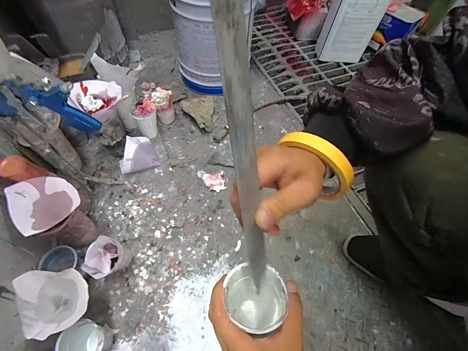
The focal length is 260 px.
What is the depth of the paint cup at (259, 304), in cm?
32.1
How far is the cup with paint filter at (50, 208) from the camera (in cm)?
56.9
